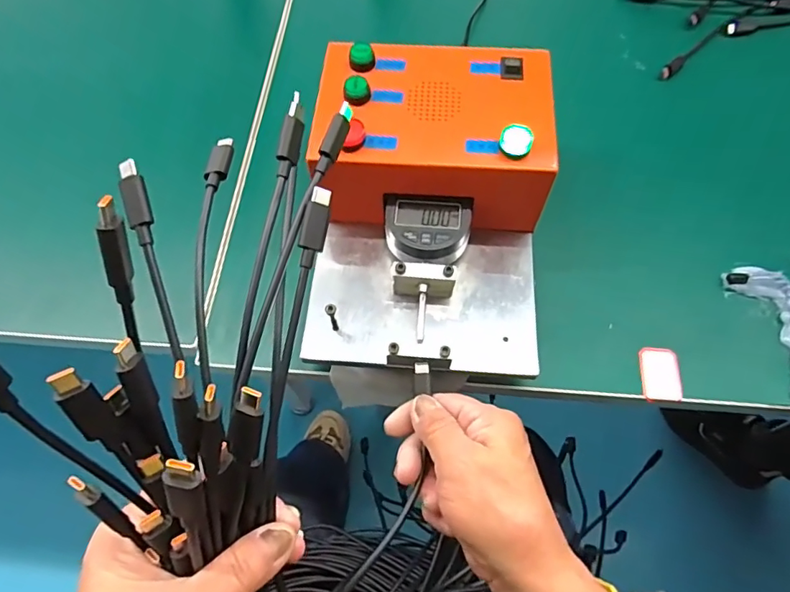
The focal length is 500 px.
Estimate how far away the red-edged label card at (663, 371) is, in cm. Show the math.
Opposite edges: (660, 348), (660, 401)
True size ≈ 3.5 cm
Size in the image = 401 − 348 = 53 px
Distance from the camera = focal length × true size / size in the image = 500 × 3.5 / 53 = 33.0 cm
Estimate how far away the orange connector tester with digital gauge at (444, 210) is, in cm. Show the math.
Opposite edges: (431, 46), (431, 370)
True size ≈ 21.8 cm
Size in the image = 370 − 46 = 324 px
Distance from the camera = focal length × true size / size in the image = 500 × 21.8 / 324 = 33.6 cm
